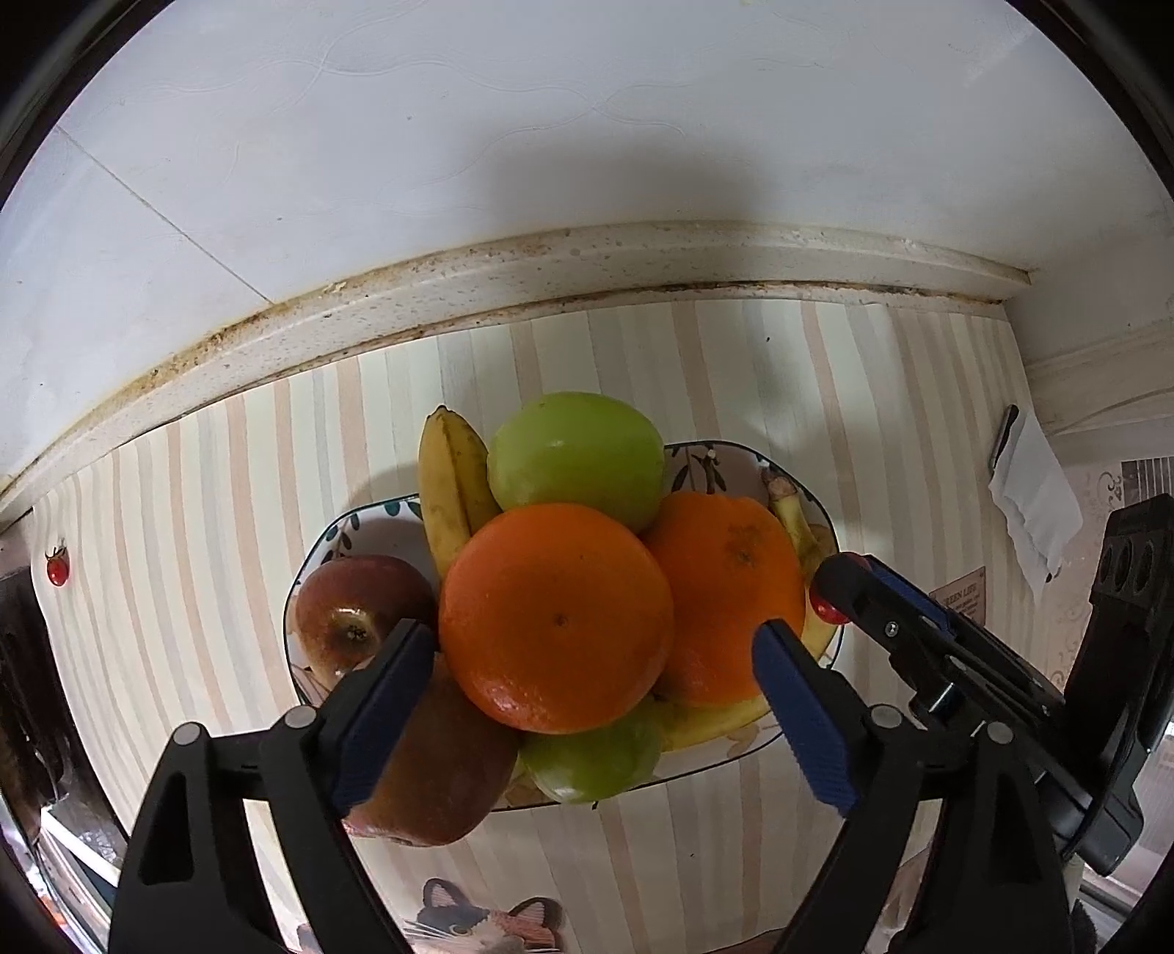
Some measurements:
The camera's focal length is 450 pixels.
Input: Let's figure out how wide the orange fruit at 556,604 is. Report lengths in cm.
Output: approx. 5.8 cm
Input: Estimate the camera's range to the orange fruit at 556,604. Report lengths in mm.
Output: approx. 98 mm
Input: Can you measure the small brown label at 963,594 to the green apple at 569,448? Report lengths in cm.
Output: approx. 30.2 cm
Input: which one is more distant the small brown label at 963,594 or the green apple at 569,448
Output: the small brown label
